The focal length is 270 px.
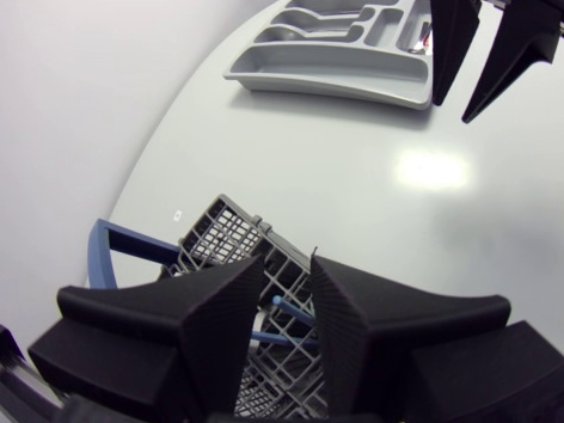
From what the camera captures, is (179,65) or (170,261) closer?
(170,261)

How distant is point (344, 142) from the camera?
33.8 cm

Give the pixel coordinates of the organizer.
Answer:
(329,77)

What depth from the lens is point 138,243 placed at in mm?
203

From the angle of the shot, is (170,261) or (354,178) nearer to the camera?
(170,261)

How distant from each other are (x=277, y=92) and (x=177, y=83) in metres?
0.371

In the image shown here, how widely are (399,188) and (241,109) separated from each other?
12.74 inches

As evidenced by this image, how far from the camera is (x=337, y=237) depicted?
0.975ft

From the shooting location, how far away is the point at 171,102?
648 millimetres

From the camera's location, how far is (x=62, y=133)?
1.430 ft

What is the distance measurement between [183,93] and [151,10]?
258 millimetres

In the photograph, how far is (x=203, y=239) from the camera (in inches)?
8.94

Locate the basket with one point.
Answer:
[227,239]

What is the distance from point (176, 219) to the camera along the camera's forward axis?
44.0 centimetres

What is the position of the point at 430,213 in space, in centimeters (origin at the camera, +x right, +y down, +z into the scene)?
(15.6, 0.4, 25.5)

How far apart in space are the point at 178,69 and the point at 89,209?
43.6 centimetres

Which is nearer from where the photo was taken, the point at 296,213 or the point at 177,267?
the point at 177,267

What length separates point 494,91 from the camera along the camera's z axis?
102mm

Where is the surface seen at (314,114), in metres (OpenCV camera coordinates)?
(0.048, -0.144, 0.381)
